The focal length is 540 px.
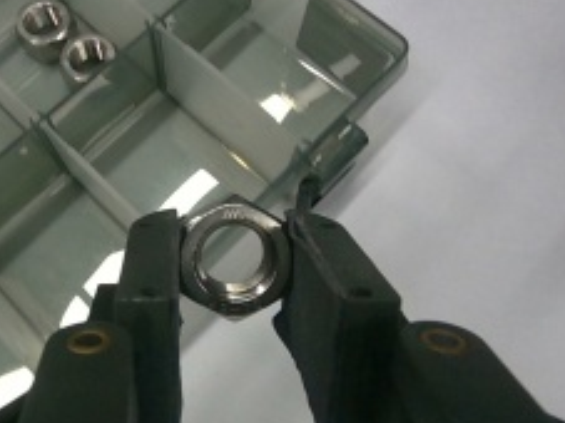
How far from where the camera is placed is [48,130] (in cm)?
15.2

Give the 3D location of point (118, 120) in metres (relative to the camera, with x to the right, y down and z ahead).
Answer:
(-0.061, -0.034, 0.194)

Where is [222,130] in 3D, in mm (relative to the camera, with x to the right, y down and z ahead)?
(-22, -29, 193)

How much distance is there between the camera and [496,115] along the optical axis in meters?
0.22

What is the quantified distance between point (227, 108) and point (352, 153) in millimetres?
42

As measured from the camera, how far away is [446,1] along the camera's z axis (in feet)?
0.76

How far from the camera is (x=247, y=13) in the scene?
21.4cm

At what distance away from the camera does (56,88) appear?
19.8 centimetres

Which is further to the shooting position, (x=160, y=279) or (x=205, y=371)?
(x=205, y=371)

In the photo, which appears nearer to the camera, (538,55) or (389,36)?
(389,36)

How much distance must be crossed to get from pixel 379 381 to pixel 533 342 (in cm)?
14.7

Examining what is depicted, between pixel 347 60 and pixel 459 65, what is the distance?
0.170 feet

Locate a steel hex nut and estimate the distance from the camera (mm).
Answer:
[230,260], 187 mm

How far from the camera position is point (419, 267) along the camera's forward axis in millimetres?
197

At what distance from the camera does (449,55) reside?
22.4 cm

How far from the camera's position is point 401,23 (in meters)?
0.23

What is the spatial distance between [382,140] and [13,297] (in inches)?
5.68

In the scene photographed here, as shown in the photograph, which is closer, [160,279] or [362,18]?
[160,279]
